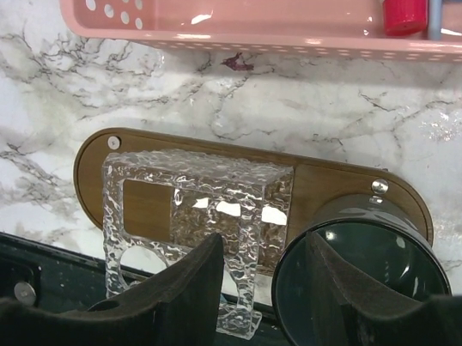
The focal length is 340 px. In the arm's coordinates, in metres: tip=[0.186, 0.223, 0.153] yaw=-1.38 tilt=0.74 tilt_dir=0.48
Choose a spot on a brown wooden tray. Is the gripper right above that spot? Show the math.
Brown wooden tray: pixel (321, 181)
Going straight down, the gripper lands at: (308, 198)
Error right in the picture ≈ 0.010 m
Error up in the picture ≈ 0.013 m
Picture right, in the arm's axes = (cos(yaw), sin(yaw)) = (cos(-1.38), sin(-1.38)) = (0.190, -0.982)
Picture up, in the arm's axes = (-sin(yaw), cos(yaw)) = (0.982, 0.190)
Move = error right × picture right + error up × picture up = 0.010 × (0.190, -0.982) + 0.013 × (0.982, 0.190) = (0.015, -0.007) m
Goal = tip + move = (0.186, 0.223) + (0.015, -0.007) = (0.201, 0.216) m
Length of the move = √(0.015² + (-0.007)²) = 0.017 m
Lined up (within 0.02 m)? 0.017 < 0.02, so yes
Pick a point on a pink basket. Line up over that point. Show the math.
Pink basket: pixel (313, 21)
Going straight down, the gripper lands at: (308, 198)
Error right in the picture ≈ 0.001 m
Error up in the picture ≈ 0.133 m
Picture right, in the arm's axes = (cos(yaw), sin(yaw)) = (cos(-1.38), sin(-1.38)) = (0.190, -0.982)
Picture up, in the arm's axes = (-sin(yaw), cos(yaw)) = (0.982, 0.190)
Move = error right × picture right + error up × picture up = 0.001 × (0.190, -0.982) + 0.133 × (0.982, 0.190) = (0.131, 0.024) m
Goal = tip + move = (0.186, 0.223) + (0.131, 0.024) = (0.317, 0.247) m
Length of the move = √(0.131² + 0.024²) = 0.133 m
Lined up before moving (within 0.02 m)? 0.133 ≥ 0.02, so no
